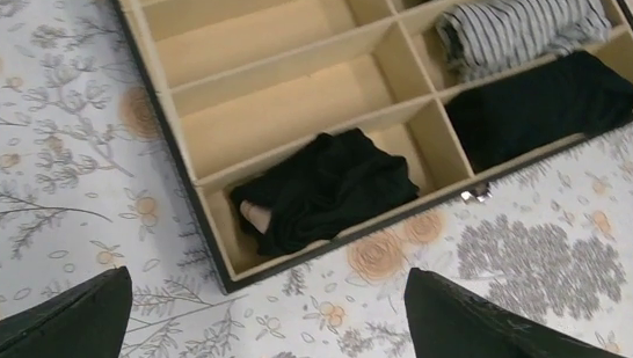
more distant of the box at x=278, y=110 / pixel x=20, y=352:
the box at x=278, y=110
more distant of pixel x=467, y=324 / pixel x=262, y=271:
pixel x=262, y=271
more distant of pixel x=357, y=159 / pixel x=405, y=41:
pixel x=405, y=41
pixel x=508, y=86 observed depth:
0.33 m
